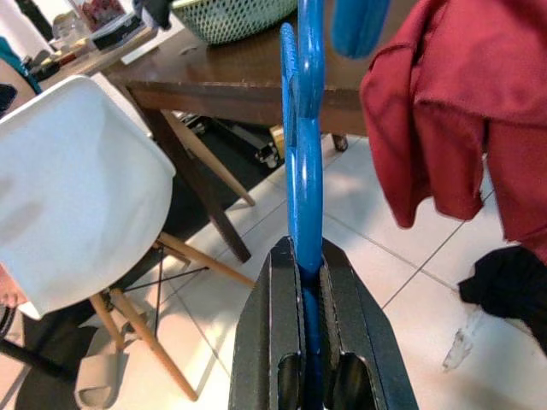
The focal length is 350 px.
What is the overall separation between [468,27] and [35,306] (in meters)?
0.715

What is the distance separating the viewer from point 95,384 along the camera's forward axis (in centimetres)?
95.6

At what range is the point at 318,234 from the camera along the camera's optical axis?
83mm

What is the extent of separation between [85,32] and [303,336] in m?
1.179

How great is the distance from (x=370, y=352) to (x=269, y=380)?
20 millimetres

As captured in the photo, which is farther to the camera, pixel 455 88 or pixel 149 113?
pixel 149 113

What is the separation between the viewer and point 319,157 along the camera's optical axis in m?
0.085

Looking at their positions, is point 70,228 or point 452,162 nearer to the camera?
point 452,162

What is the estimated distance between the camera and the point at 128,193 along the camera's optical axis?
26.31 inches

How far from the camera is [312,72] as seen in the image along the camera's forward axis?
82 millimetres

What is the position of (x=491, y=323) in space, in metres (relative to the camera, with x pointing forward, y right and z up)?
(0.776, 0.494, -0.278)

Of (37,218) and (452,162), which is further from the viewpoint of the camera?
(37,218)

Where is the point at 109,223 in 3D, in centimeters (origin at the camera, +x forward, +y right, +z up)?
(64.0, -30.5, -4.2)

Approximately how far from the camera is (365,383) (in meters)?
0.063

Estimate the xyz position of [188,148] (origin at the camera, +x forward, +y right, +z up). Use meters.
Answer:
(1.026, -0.253, 0.157)

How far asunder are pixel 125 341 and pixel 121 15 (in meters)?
0.987

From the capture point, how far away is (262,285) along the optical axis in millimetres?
81

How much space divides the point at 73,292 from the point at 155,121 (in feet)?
1.324

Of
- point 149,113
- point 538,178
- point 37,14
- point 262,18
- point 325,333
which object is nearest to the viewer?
point 325,333

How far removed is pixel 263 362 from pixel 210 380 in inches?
39.19

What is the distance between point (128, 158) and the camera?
665 mm

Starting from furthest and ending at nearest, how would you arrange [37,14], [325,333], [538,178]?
1. [37,14]
2. [538,178]
3. [325,333]

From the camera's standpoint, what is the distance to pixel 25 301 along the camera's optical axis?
0.605 m
